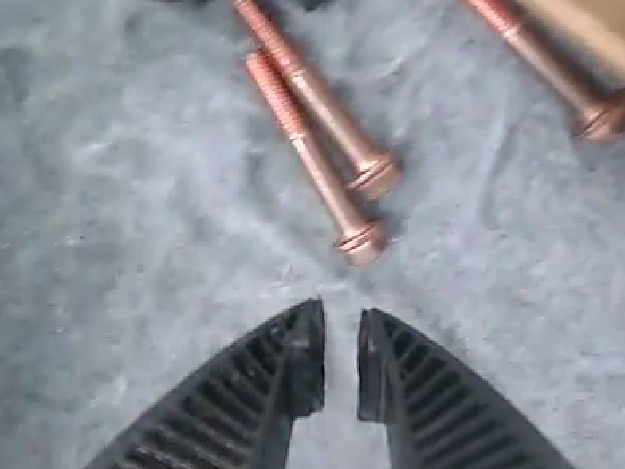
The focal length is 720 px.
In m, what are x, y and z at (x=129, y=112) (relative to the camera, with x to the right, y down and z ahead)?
(-0.062, -0.042, 0.251)

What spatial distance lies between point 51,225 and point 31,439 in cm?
8.5

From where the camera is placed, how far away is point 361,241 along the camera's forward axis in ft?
0.81

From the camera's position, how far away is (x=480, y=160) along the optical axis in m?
0.24

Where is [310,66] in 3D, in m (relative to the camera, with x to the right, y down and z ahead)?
(-0.001, -0.055, 0.235)

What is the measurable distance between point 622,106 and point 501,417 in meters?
0.16

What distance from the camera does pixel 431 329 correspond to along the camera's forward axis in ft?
0.85

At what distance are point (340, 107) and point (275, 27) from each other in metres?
0.03

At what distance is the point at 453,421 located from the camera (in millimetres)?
102

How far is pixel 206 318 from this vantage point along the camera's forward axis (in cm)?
27.0

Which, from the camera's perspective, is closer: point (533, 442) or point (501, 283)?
point (533, 442)

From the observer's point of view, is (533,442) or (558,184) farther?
(558,184)

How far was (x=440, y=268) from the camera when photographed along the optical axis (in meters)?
0.25

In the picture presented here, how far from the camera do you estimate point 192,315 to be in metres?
0.27

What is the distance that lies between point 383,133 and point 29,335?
150 millimetres

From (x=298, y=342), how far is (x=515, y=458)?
1.56 inches

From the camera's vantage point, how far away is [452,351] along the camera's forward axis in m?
0.26

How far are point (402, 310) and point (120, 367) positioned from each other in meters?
0.11

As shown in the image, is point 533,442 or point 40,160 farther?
point 40,160

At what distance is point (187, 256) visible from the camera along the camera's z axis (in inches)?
10.41

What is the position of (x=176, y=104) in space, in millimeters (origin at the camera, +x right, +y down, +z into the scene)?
(-46, -44, 249)
